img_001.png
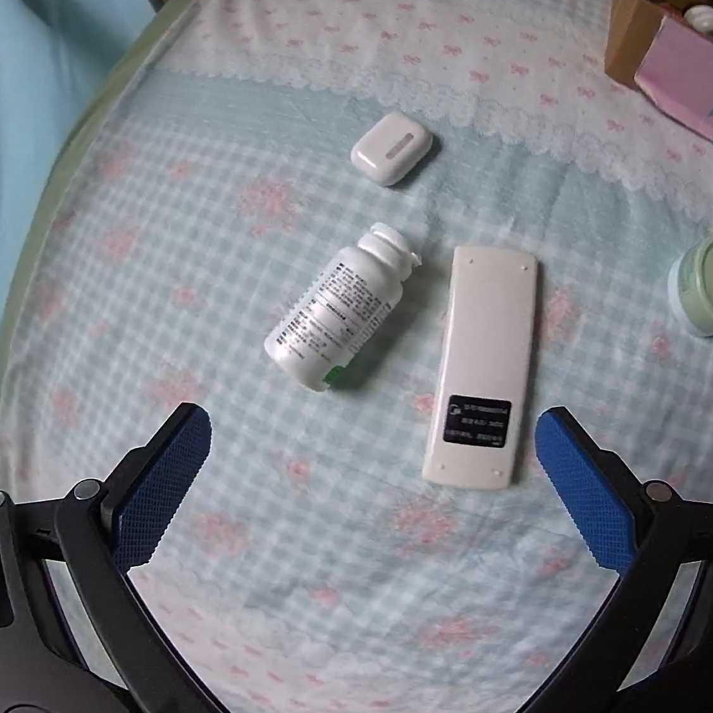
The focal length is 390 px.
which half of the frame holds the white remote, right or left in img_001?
right

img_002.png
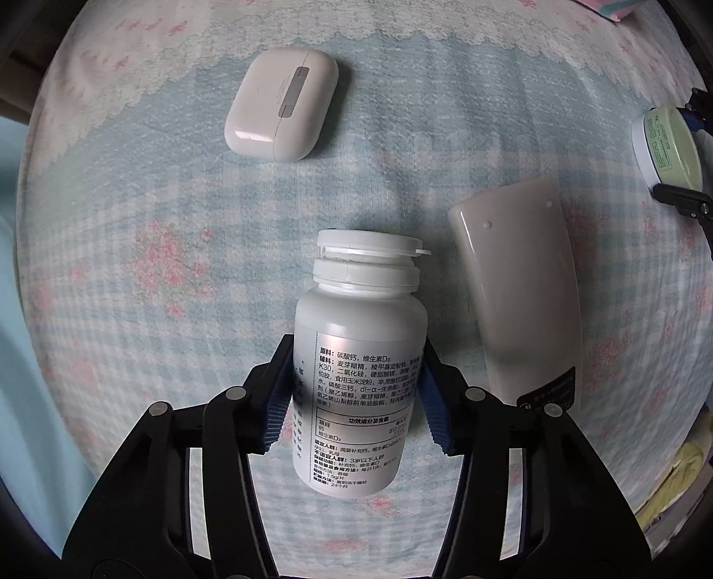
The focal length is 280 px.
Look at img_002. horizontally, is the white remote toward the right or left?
right

